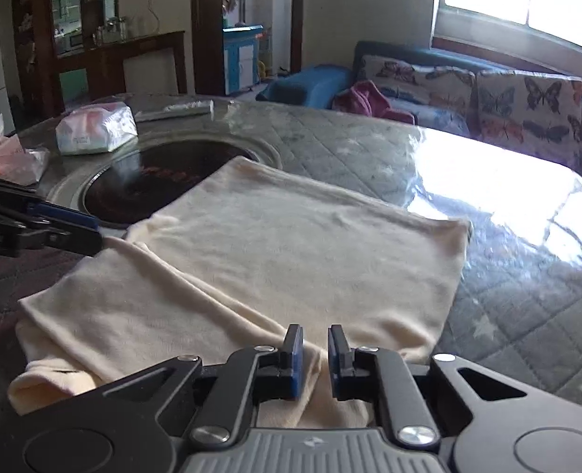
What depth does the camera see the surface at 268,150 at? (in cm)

48

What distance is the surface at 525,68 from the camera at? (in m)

1.67

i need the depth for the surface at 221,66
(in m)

2.52

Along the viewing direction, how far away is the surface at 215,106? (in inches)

27

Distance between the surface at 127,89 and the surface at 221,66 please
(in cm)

83

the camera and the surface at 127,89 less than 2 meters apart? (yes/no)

No.

